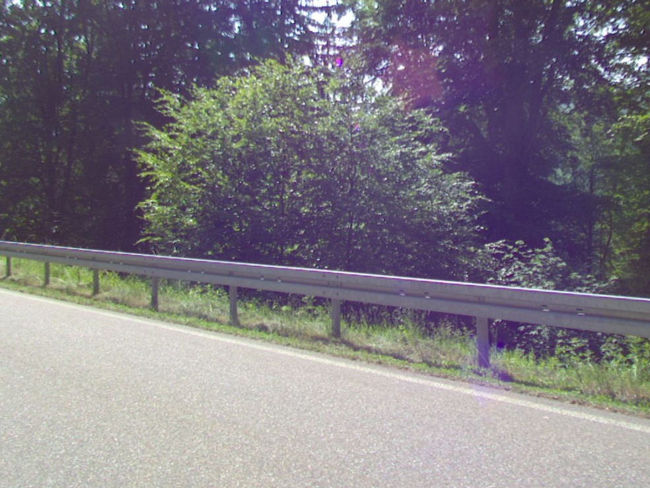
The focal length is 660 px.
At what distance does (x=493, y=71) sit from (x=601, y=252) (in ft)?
36.8

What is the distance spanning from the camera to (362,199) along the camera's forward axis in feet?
54.4

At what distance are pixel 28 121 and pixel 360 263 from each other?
39742mm

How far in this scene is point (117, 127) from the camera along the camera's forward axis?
42377 mm

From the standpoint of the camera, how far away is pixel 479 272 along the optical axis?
49.7 feet

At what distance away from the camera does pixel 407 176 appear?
16.1 metres

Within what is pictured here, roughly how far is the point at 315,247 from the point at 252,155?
286cm

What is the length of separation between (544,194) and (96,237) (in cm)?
3023

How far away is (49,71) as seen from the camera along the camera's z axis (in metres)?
49.3

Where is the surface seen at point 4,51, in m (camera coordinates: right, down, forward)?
(-19.58, -11.51, 41.10)

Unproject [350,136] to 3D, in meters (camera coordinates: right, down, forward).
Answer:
(0.69, -2.76, 17.24)

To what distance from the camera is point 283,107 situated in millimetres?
16892

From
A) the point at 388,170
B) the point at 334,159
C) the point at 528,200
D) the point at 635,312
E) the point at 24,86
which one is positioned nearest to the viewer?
the point at 635,312

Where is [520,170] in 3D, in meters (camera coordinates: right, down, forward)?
(7.16, -2.59, 23.46)

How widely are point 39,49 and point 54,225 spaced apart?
12059 millimetres

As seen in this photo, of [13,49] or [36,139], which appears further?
[36,139]

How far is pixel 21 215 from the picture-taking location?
143 feet

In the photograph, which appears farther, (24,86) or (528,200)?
(24,86)

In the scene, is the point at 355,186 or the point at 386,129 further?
the point at 355,186

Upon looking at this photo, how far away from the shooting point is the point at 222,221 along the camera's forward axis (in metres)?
17.1

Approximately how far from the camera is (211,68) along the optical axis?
4345cm

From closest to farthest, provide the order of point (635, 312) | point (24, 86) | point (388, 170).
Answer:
point (635, 312)
point (388, 170)
point (24, 86)

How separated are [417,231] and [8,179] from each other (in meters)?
39.1
